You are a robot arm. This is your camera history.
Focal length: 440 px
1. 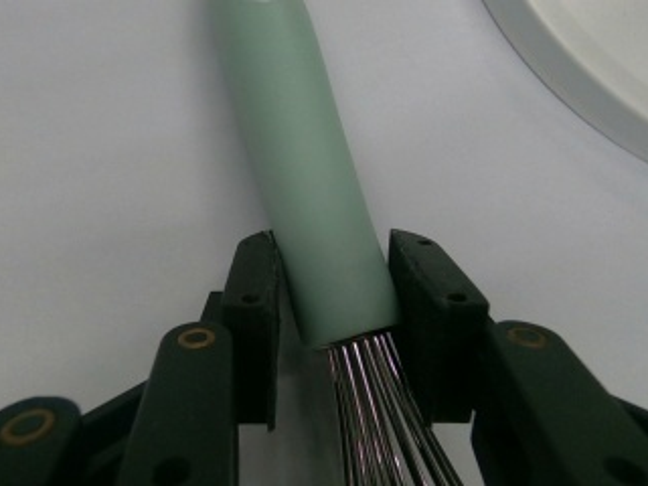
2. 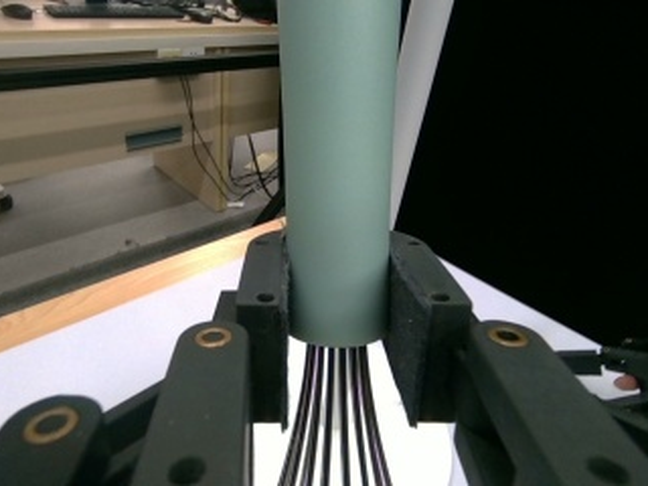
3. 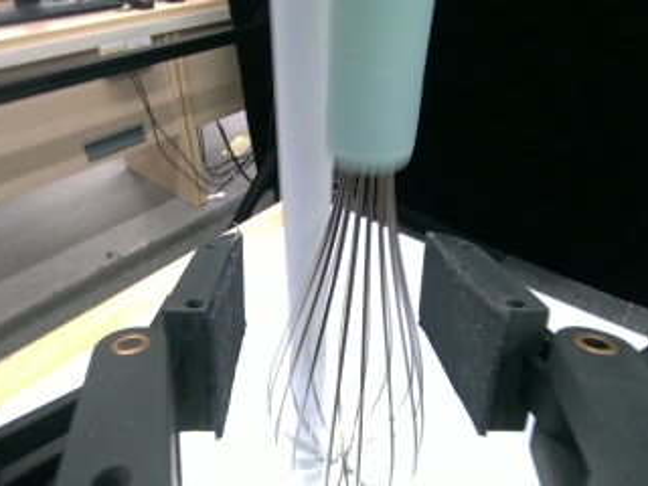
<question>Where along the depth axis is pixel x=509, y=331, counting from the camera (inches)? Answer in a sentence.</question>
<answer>It's roughly 2.9 inches from the lens.</answer>
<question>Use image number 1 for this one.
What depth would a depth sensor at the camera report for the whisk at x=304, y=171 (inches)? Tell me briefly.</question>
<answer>3.4 inches.</answer>
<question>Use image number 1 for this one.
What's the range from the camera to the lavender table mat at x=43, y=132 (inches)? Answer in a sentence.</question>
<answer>The camera is 4.3 inches from the lavender table mat at x=43, y=132.</answer>
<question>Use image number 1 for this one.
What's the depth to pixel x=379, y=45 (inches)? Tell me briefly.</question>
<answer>5.2 inches or so.</answer>
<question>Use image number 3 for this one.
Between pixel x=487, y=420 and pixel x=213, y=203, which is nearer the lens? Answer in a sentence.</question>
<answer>Pixel x=487, y=420 is closer to the camera.</answer>
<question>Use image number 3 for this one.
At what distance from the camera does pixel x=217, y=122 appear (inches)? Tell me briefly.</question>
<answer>Around 77.7 inches.</answer>
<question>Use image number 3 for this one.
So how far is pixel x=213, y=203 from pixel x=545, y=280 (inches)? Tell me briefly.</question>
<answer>Just about 52.0 inches.</answer>
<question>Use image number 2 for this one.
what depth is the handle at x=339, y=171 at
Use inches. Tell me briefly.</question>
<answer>Close to 3.4 inches.</answer>
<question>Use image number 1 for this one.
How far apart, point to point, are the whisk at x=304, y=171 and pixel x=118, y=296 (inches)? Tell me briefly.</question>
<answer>Around 2.2 inches.</answer>
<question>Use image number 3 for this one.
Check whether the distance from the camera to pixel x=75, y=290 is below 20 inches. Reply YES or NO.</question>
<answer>NO</answer>
